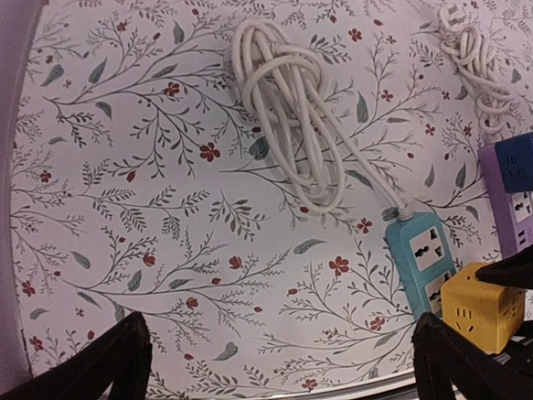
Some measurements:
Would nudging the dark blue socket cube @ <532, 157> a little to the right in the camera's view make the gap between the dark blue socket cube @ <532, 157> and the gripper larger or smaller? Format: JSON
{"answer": "larger"}
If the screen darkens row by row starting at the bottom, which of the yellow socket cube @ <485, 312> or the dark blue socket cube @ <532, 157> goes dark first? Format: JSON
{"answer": "the yellow socket cube"}
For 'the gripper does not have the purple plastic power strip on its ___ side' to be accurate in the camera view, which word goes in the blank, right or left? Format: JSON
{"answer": "left"}
